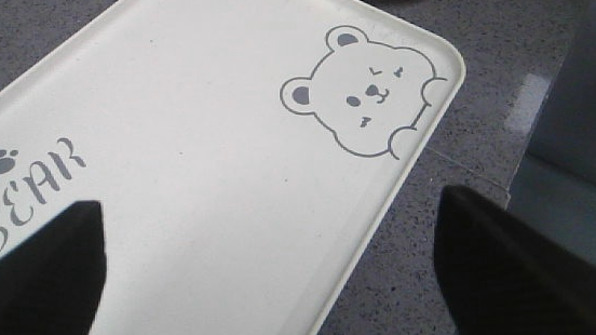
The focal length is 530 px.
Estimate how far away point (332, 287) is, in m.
0.310
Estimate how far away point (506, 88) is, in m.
0.413
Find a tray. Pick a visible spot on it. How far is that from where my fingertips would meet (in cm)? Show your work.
Where the fingertips would meet: pixel (268, 228), depth ≈ 12.0 cm
Tray: pixel (218, 108), depth ≈ 38.8 cm
Ahead = object depth - fingertip depth = 38.8 - 12.0 = 26.8 cm
Right of the fingertips ≈ -3.5 cm
Down from the fingertips ≈ -2.0 cm
Straight-line distance = √(ahead² + right² + down²) = √(26.8² + (-3.5)² + (-2.0)²) = 27.1 cm
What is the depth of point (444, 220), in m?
0.116
